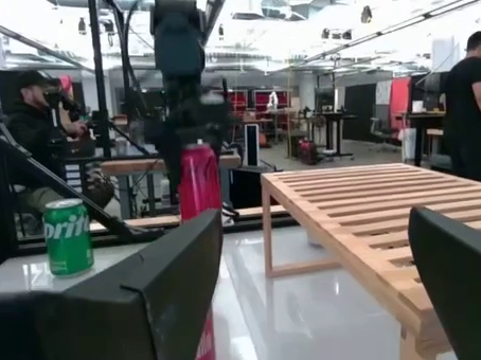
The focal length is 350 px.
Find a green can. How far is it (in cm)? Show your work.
Location: (66, 215)
Endpoints: (64, 199), (71, 273)
Size in pixels = √((71 − 64)² + (273 − 199)²) = 74 px
Real size ≈ 12.7 cm
Distance from the camera = focal length × real size ÷ size in pixels = 350 × 12.7 ÷ 74 = 60.1 cm
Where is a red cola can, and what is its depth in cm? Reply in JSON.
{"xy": [200, 183], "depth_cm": 53.2}
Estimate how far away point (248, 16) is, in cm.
489.1
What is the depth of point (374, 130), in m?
4.735
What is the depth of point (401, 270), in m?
0.218
